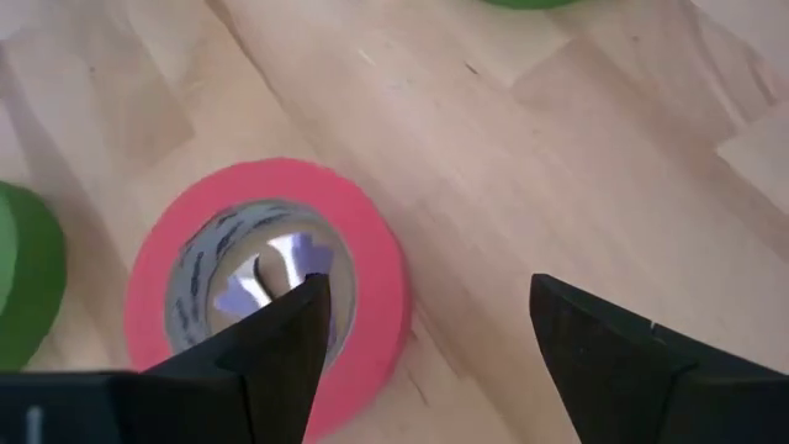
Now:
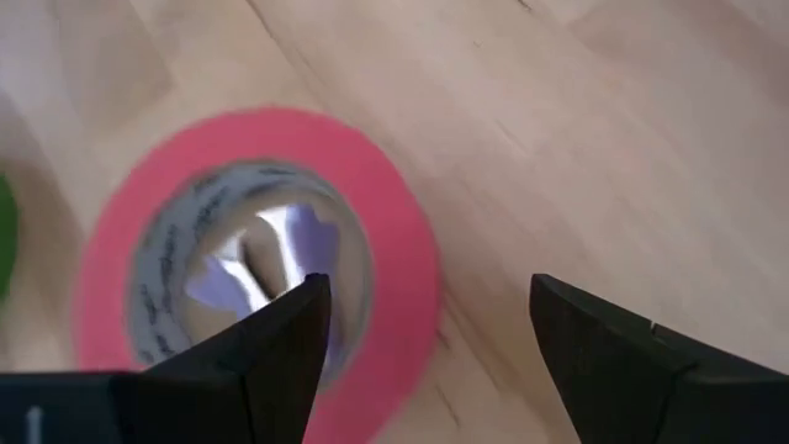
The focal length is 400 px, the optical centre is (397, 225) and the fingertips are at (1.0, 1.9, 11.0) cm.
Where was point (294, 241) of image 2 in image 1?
[296, 262]
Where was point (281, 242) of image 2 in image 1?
[287, 264]
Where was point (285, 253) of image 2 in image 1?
[290, 273]
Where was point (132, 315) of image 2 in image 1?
[170, 324]
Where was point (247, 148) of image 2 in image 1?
[258, 191]
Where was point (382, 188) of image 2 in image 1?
[363, 220]
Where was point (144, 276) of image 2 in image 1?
[178, 294]
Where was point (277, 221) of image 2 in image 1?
[283, 247]
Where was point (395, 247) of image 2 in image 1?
[374, 266]
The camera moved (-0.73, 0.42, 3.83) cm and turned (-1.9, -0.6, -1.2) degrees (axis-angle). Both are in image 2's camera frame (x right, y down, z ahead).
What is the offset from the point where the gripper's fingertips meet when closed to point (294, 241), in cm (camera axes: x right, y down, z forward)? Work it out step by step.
In image 1: (296, 262)
Lens distortion: small
Corrected for the turn = (296, 262) rotated by (1.9, 0.6, 1.2) degrees = (300, 247)
Disparity in x = 300 - 294 = 6 px, too small to triangulate
Estimated depth ≈ 14.0 cm
Right of the camera = (x - centre x) · depth / focal length = (294 - 397) · 14.0 / 400 = -3.6 cm
Down from the camera = (y - centre y) · depth / focal length = (241 - 225) · 14.0 / 400 = 0.6 cm
From the fingertips = (right, down, depth) - fingertips = (-3.6, 0.6, 14.0) - (1.0, 1.9, 11.0) = (-4.6, -1.3, 3.0) cm
Would the fingertips close on that exact spot? no
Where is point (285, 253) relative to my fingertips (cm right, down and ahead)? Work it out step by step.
In image 1: (290, 273)
Lens distortion: small
Corrected for the turn = (290, 273) rotated by (1.9, 0.6, 1.2) degrees = (294, 257)
Disparity in x = 294 - 285 = 9 px, too small to triangulate
Estimated depth ≈ 14.2 cm
Right of the camera = (x - centre x) · depth / focal length = (285 - 397) · 14.2 / 400 = -4.0 cm
Down from the camera = (y - centre y) · depth / focal length = (253 - 225) · 14.2 / 400 = 1.0 cm
From the fingertips = (right, down, depth) - fingertips = (-4.0, 1.0, 14.2) - (1.0, 1.9, 11.0) = (-5.0, -0.9, 3.2) cm
Would the fingertips close on that exact spot? no
